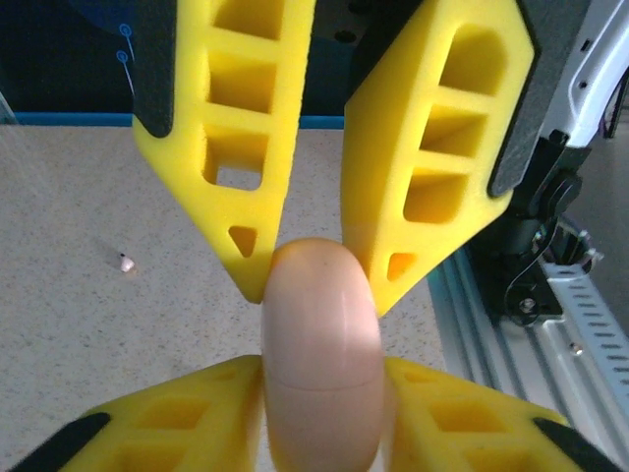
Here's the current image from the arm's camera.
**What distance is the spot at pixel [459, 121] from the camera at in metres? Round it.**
0.07 m

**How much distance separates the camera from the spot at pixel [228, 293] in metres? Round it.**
0.38 m

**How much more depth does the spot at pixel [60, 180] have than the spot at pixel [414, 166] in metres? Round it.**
0.45 m

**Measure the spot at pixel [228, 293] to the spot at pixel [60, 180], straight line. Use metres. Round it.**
0.32 m

